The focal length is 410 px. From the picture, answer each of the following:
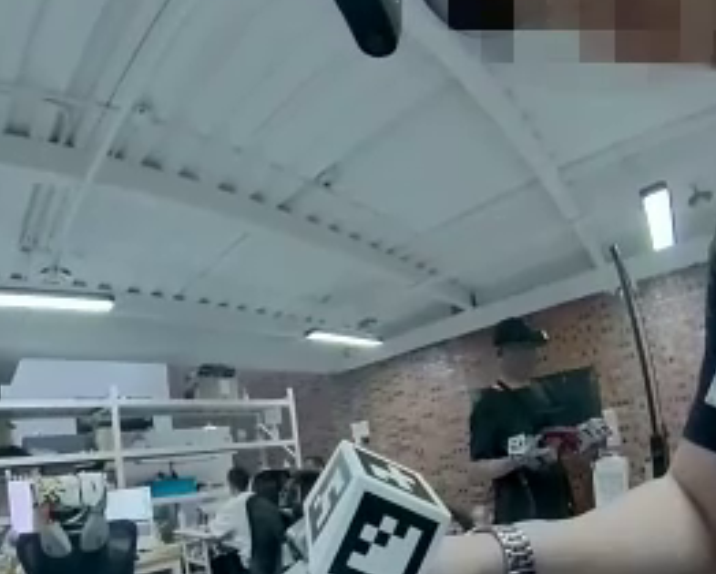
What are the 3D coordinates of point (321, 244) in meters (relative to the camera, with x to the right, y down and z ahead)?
(-0.262, -0.312, 3.157)

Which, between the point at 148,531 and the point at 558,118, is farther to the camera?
the point at 558,118

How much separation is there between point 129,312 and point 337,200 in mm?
2064

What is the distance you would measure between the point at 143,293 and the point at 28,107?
2.207 meters

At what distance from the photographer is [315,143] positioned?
8.031 feet

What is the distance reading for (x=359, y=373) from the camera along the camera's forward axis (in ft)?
18.421

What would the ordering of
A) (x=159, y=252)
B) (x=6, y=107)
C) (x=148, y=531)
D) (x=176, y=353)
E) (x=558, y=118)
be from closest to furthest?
(x=6, y=107) < (x=148, y=531) < (x=558, y=118) < (x=159, y=252) < (x=176, y=353)

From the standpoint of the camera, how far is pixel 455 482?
4617mm

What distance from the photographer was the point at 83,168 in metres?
1.884

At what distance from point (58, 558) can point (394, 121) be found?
2.675 meters

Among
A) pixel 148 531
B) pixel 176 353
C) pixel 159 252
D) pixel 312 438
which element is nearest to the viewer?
pixel 148 531

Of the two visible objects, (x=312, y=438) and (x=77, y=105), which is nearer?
(x=77, y=105)

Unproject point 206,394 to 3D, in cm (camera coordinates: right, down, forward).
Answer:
(-137.4, 94.7, 354.4)

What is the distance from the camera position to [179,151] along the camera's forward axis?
7.270 feet

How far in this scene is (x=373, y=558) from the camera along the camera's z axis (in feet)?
0.635

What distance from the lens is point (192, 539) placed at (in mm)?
2467

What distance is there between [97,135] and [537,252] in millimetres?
3849

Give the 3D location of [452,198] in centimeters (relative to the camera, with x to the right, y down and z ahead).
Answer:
(68.2, -64.9, 322.3)

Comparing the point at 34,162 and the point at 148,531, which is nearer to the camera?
the point at 34,162

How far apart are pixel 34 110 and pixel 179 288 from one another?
7.199 feet

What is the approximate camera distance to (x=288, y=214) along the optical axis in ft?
9.752

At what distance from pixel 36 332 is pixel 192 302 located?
1.503 m

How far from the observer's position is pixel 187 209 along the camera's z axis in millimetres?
2375
